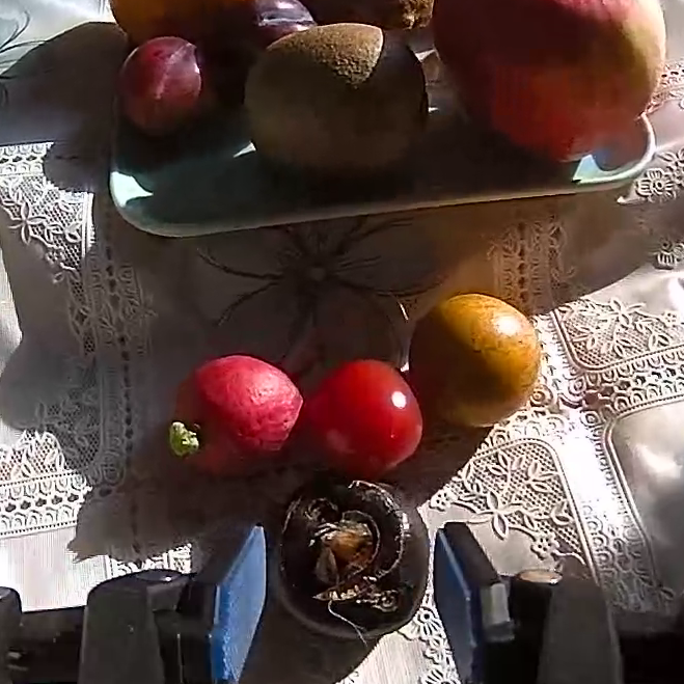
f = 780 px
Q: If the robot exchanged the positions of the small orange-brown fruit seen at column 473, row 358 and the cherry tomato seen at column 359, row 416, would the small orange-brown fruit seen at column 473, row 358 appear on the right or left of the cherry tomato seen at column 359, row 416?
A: Left
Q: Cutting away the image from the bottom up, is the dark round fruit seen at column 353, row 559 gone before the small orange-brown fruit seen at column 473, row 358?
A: Yes
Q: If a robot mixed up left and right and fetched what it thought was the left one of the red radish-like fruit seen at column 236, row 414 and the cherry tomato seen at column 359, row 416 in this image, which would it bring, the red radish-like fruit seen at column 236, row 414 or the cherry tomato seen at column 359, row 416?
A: The cherry tomato
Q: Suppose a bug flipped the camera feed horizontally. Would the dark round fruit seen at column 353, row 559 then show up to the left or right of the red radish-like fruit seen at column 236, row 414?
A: Left
